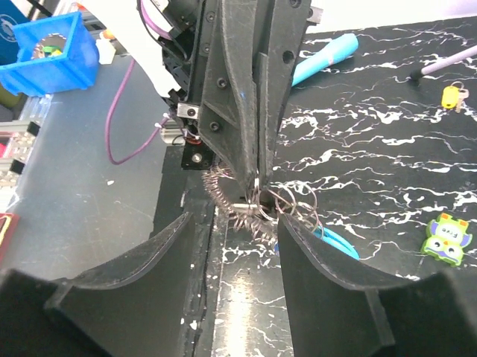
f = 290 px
### How much reach is still needed along the approach axis to get level with the lumpy green toy seen at (446, 242)? Report lengths in m. Reply in plain English.
The remaining forward travel before the fingers are even with the lumpy green toy seen at (446, 242) is 0.129 m.

### The lumpy green toy seen at (446, 242) sideways from the fingers: how far? Report lengths in m. Reply in plain English.
The side-to-side move that centers the gripper on the lumpy green toy seen at (446, 242) is 0.310 m to the right.

